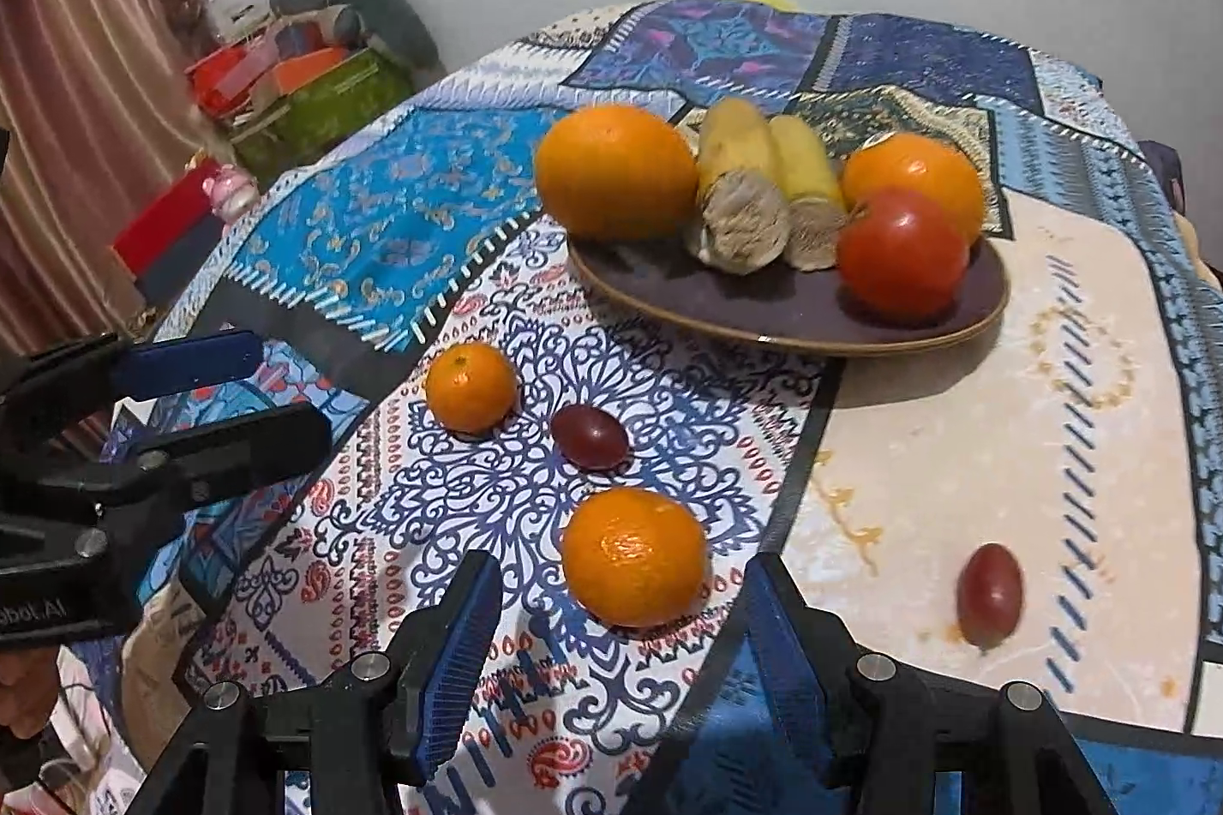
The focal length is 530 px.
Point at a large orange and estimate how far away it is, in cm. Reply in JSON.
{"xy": [613, 171], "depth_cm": 16.8}
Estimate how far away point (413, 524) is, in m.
0.168
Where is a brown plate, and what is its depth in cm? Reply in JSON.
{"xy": [803, 310], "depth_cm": 18.3}
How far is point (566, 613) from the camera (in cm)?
14.2
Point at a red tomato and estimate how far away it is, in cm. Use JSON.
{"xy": [902, 260], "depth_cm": 14.6}
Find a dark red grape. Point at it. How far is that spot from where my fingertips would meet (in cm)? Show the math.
Where the fingertips would meet: pixel (623, 582), depth ≈ 12.9 cm
Dark red grape: pixel (593, 438), depth ≈ 16.6 cm
Forward = object depth - fingertip depth = 16.6 - 12.9 = 3.7 cm
Right of the fingertips ≈ -0.9 cm
Down from the fingertips ≈ -3.6 cm
Straight-line distance = sqrt(forward^2 + right^2 + down^2) = sqrt(3.7^2 + (-0.9)^2 + (-3.6)^2) = 5.2 cm
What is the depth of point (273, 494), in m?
0.190
